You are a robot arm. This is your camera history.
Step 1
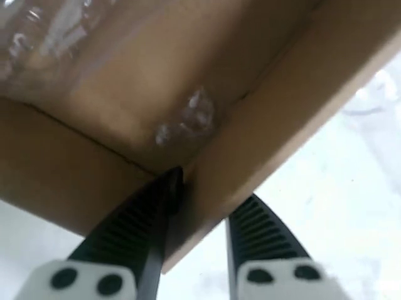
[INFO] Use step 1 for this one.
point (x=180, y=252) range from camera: 107 mm.
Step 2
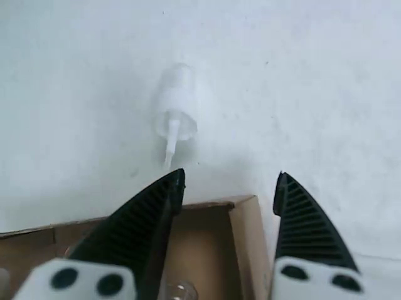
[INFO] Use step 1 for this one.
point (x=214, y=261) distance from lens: 181 mm.
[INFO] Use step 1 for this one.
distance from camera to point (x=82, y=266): 77 mm.
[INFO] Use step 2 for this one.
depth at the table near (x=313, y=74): 155 mm.
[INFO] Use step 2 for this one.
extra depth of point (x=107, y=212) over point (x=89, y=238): 113 mm.
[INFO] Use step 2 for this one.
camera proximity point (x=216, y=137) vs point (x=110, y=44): Point (x=216, y=137).
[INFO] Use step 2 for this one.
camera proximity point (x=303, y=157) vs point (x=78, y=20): Point (x=303, y=157).
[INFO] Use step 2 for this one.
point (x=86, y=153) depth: 213 mm.
